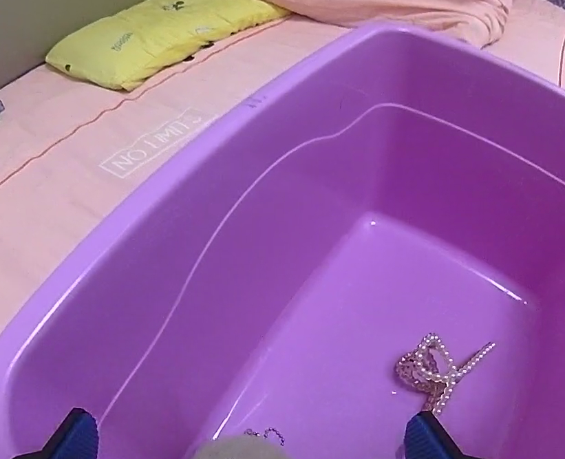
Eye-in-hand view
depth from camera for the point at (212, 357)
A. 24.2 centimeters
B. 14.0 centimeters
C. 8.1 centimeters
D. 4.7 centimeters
A. 24.2 centimeters
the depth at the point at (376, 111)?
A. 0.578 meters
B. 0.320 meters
B. 0.320 meters
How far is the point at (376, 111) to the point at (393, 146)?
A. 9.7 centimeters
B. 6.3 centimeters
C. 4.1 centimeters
C. 4.1 centimeters
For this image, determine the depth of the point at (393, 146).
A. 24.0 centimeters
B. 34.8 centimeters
B. 34.8 centimeters
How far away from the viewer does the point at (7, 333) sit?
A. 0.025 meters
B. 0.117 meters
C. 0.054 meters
B. 0.117 meters
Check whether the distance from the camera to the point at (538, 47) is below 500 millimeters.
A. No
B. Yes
A. No
